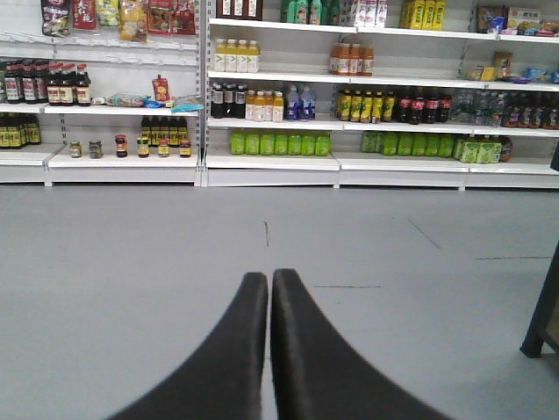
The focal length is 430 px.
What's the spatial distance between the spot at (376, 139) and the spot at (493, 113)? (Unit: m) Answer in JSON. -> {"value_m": 0.77}
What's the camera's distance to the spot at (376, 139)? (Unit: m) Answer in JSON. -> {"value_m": 3.06}
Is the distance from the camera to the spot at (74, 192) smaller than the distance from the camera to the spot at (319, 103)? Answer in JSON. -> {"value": true}
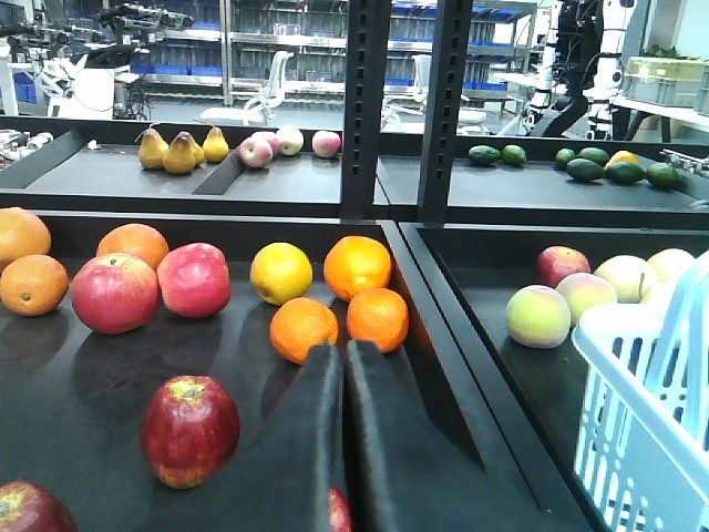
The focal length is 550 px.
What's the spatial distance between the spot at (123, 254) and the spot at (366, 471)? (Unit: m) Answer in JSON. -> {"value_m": 0.64}
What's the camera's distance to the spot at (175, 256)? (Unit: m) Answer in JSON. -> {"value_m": 0.65}
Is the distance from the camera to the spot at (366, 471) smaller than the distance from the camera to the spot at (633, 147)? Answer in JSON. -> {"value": true}
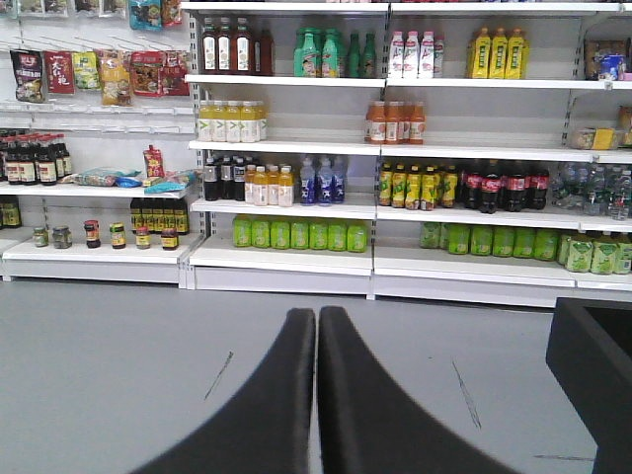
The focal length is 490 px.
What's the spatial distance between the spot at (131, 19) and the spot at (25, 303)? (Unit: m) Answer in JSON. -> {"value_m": 1.40}
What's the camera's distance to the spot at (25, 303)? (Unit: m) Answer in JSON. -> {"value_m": 2.19}
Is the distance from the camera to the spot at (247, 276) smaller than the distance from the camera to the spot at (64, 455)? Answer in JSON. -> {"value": false}
